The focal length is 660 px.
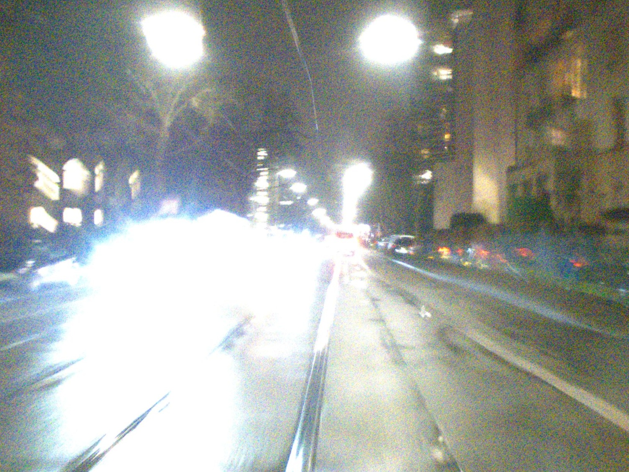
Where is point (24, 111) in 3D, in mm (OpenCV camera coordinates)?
(-17564, -7225, 40973)

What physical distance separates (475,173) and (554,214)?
33342mm

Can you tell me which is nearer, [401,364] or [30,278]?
[401,364]

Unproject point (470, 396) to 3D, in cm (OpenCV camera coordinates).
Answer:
(151, 149, 636)

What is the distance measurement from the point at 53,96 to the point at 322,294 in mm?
12558

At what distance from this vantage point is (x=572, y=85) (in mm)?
34283

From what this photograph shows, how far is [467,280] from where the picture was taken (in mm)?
20837

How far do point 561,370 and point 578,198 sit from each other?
2765 cm

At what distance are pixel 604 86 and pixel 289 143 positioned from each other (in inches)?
1334

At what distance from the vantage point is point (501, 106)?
5294 cm

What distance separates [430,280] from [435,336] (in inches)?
485

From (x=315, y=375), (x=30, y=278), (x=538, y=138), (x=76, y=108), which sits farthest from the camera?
(x=538, y=138)

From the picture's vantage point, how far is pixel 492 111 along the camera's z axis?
60.4 m

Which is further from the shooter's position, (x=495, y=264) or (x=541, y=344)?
(x=495, y=264)

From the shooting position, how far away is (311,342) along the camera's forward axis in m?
9.55

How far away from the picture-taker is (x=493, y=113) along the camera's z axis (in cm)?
6042

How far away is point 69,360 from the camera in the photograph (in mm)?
8513

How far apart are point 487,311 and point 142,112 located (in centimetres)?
2202

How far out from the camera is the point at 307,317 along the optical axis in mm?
12045

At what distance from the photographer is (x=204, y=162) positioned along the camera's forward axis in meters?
51.2

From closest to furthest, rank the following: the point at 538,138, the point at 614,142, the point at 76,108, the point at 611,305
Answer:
the point at 611,305, the point at 76,108, the point at 614,142, the point at 538,138

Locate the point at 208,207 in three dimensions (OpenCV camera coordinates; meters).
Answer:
(-8.14, -2.10, 51.51)

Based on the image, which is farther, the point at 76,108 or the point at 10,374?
the point at 76,108
